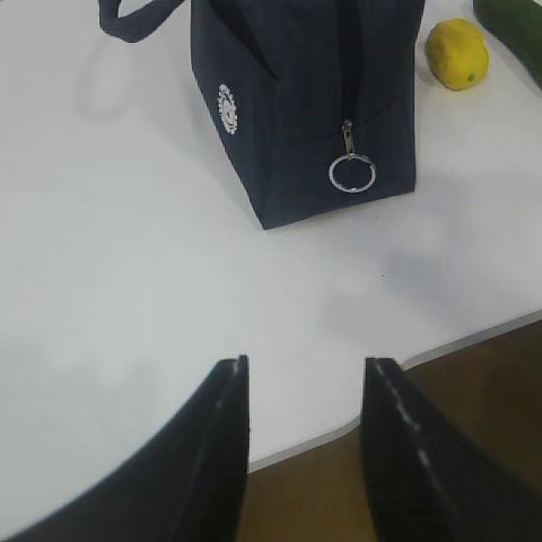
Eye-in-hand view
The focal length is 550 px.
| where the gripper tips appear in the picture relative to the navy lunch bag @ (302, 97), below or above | below |
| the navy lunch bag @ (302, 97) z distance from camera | 36.8 cm |
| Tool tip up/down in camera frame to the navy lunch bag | up |
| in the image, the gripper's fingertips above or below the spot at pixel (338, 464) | above |
